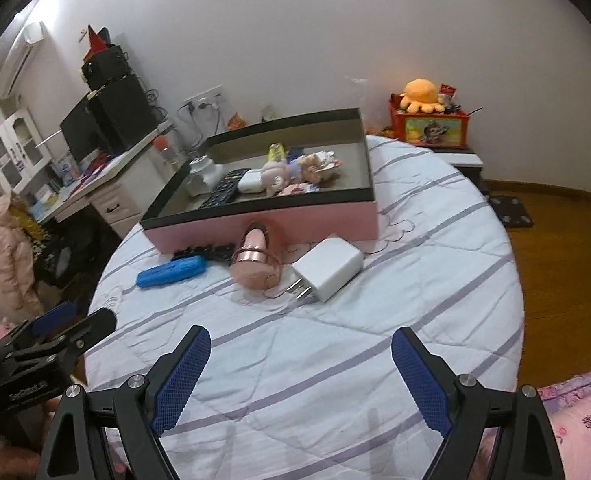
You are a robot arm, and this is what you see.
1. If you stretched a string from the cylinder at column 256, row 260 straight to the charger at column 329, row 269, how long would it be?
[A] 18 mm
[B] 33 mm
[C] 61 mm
[C]
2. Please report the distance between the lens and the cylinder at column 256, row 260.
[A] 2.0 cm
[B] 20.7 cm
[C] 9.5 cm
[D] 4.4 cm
[B]
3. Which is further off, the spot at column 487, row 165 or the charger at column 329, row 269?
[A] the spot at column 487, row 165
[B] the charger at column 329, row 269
[A]
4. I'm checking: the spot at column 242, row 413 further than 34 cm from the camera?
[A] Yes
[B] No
[B]
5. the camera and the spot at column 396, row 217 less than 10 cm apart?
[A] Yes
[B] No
[B]
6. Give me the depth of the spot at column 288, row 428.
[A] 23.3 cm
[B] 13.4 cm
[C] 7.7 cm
[B]
